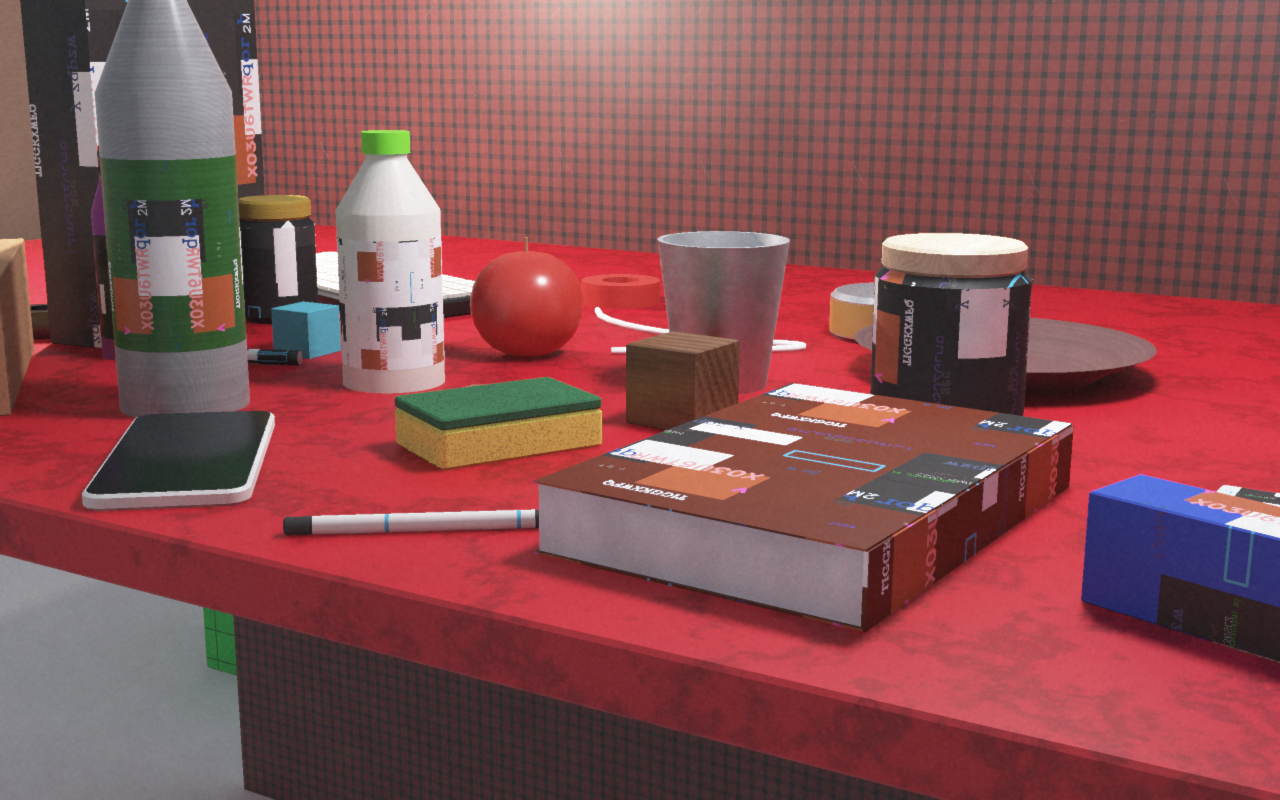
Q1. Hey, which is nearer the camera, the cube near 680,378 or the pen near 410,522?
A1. The pen

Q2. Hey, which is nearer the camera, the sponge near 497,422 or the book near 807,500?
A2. The book

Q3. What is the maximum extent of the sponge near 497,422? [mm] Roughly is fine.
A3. 110 millimetres

